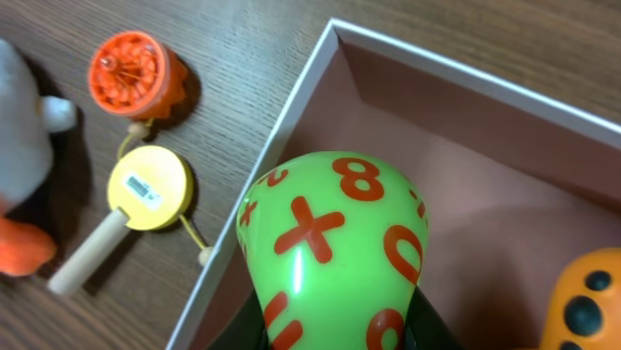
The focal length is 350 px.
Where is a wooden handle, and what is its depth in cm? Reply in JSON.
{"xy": [88, 258], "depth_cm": 20.0}
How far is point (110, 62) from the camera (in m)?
0.202
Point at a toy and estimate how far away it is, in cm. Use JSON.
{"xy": [331, 219], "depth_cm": 7.3}
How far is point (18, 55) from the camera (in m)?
0.235
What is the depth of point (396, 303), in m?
0.068
